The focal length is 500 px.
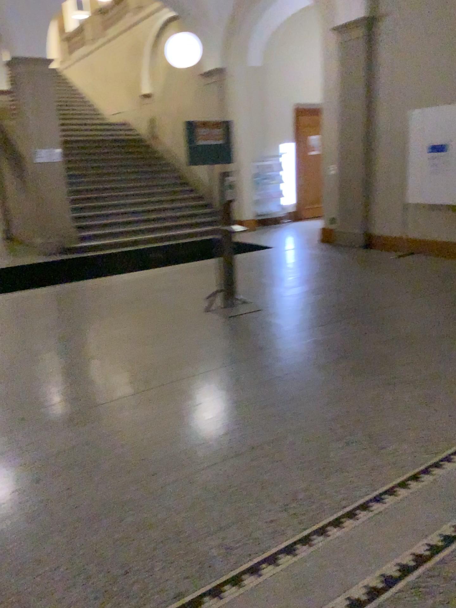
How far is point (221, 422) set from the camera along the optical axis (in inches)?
112

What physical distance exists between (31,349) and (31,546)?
8.12 feet

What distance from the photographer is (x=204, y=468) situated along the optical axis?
242 centimetres

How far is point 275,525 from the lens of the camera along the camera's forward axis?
201 centimetres

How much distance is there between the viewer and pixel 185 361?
3.80m

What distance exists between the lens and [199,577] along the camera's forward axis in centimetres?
177

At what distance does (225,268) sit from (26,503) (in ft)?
10.2

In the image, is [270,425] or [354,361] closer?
[270,425]

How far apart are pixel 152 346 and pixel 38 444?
1.51 m

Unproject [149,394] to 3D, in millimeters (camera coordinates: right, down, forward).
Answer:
(-500, 626, 3260)

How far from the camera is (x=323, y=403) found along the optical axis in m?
3.01

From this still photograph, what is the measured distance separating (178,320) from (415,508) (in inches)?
122

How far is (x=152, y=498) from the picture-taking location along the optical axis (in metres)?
2.22

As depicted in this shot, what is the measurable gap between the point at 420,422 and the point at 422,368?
2.60 feet

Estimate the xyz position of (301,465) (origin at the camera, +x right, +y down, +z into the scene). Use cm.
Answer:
(35, 80, 240)

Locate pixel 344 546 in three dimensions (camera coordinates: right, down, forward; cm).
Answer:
(43, 92, 187)

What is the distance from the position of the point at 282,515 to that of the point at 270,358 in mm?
1737

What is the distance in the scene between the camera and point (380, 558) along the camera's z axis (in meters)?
1.79

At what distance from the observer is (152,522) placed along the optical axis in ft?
6.78
